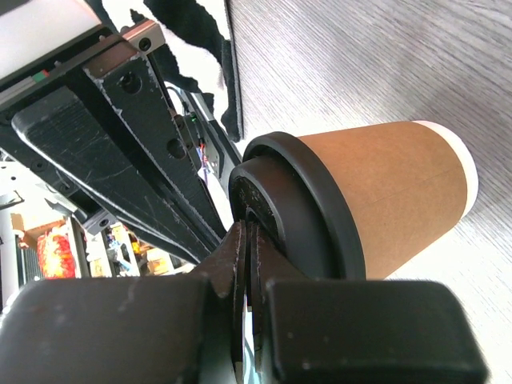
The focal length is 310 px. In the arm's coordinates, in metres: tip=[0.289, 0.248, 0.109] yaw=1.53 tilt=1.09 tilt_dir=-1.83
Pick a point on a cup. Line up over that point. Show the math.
Cup: at (392, 193)
Where the gripper would land: (404, 171)
Offset right in the picture ≈ 0.036 m (as if seen from straight overhead; perspective puts the point's pixel left of the landing spot)
Offset up in the picture ≈ 0.032 m (as if seen from straight overhead; perspective puts the point's pixel below the landing spot)
Picture right, in the arm's axes = (cos(yaw), sin(yaw)) = (cos(1.53), sin(1.53)) = (0.041, 0.999)
Picture up, in the arm's axes = (-sin(yaw), cos(yaw)) = (-0.999, 0.041)
Move = offset right * picture right + offset up * picture up = 0.036 * (0.041, 0.999) + 0.032 * (-0.999, 0.041) = (-0.030, 0.037) m
Goal = tip + move = (0.289, 0.248) + (-0.030, 0.037) = (0.259, 0.285) m
Distance to move = sqrt((-0.030)^2 + 0.037^2) = 0.048 m
Lined up to begin with (within 0.02 m)? 0.048 >= 0.02, so no
